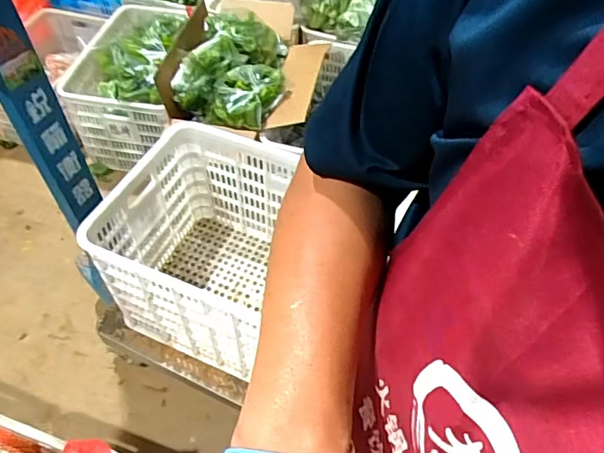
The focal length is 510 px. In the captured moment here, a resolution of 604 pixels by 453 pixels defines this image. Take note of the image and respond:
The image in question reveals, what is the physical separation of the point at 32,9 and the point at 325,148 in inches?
90.53

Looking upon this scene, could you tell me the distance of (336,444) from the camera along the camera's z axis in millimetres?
273

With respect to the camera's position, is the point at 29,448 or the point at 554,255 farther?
the point at 29,448

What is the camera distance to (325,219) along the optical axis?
342mm

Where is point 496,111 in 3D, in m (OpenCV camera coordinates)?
(0.079, -0.047, 0.207)

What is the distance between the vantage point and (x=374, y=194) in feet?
1.20

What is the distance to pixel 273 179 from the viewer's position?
1.26 meters

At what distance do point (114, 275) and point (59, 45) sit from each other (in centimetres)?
147.4

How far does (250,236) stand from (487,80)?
1289 mm

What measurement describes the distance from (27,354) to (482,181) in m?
1.64

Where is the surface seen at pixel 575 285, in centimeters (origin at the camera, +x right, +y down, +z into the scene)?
(9.4, 2.0, 17.7)

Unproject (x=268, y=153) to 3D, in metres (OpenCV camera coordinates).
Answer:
(-0.078, -0.171, 1.198)

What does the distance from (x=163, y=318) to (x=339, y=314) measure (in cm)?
89.0

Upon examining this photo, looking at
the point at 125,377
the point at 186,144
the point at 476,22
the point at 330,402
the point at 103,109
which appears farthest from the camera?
the point at 103,109

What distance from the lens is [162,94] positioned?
1.63m

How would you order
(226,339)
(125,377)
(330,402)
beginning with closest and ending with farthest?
(330,402), (226,339), (125,377)

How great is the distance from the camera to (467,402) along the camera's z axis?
23.2 centimetres

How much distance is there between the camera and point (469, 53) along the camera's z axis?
8.50 inches

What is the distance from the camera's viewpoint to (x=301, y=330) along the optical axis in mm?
308

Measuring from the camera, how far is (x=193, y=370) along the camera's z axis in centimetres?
123.7

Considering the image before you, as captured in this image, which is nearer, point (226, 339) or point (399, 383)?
point (399, 383)

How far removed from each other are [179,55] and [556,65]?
1599 mm
